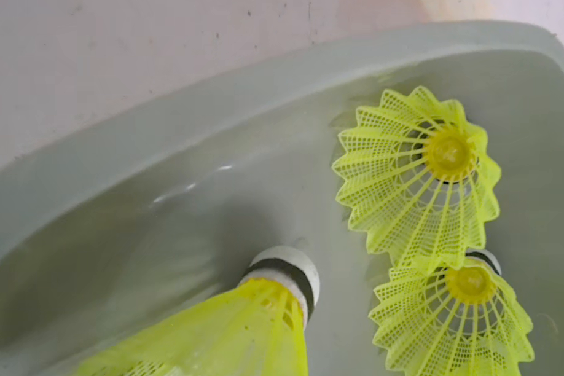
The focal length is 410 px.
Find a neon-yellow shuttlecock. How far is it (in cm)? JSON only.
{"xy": [417, 170], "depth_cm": 19.3}
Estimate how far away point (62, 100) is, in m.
0.11
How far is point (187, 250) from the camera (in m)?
0.13
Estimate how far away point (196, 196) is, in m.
0.13
